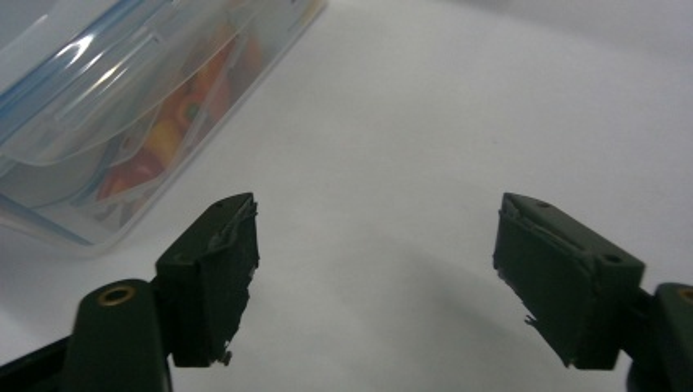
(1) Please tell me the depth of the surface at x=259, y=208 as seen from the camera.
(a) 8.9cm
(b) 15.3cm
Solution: b
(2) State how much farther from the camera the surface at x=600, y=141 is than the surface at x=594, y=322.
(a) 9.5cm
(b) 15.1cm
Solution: a
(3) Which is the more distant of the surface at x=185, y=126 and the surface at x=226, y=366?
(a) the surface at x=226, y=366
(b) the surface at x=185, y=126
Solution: b
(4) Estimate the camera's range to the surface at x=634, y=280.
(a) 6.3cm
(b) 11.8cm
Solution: a
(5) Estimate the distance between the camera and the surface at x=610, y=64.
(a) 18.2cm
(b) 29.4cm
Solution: a
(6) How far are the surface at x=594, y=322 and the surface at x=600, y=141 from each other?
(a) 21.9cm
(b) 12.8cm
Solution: b
